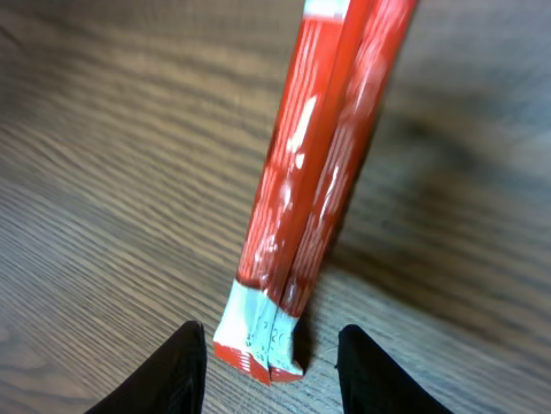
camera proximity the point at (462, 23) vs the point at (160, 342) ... the point at (462, 23)
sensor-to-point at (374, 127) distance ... 108 mm
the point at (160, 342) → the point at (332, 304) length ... 78 mm
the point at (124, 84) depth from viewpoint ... 146 mm
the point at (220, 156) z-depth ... 131 mm
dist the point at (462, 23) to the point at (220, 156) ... 82 mm
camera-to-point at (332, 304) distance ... 120 mm
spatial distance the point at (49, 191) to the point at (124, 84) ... 67 mm
